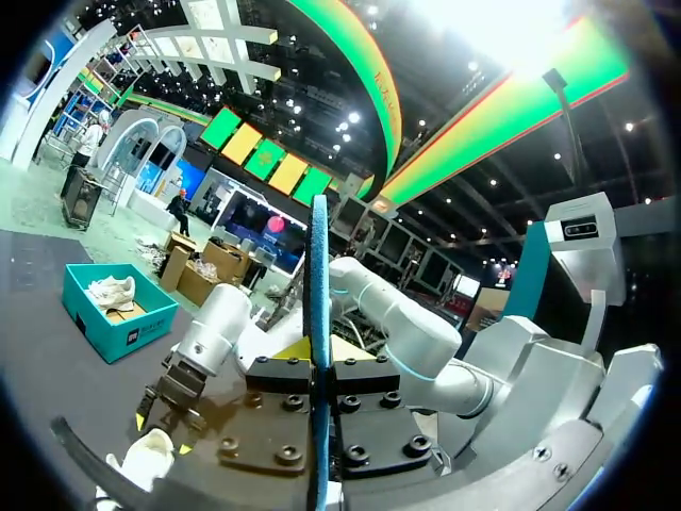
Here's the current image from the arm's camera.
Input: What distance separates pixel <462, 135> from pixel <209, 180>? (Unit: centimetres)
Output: Looks like 723.2 cm.
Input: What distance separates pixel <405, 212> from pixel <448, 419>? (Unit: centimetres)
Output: Looks like 753.4 cm.
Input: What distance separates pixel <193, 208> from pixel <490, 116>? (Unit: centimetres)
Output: Looks like 826.1 cm.
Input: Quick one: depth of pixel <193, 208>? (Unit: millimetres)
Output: I'd say 6357 mm.
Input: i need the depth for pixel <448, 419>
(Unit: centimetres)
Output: About 39.4 cm from the camera.
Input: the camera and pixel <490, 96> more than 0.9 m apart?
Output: Yes.
